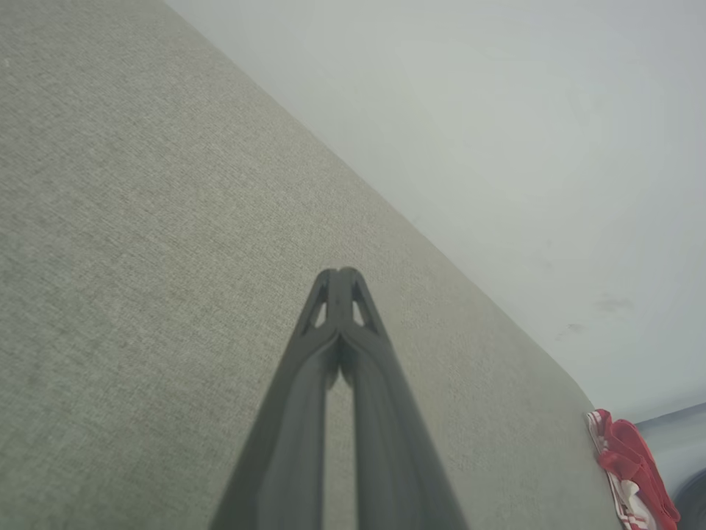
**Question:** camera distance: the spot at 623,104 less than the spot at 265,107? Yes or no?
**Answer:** no

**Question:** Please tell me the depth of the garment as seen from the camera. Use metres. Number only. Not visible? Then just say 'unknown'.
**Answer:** 0.474

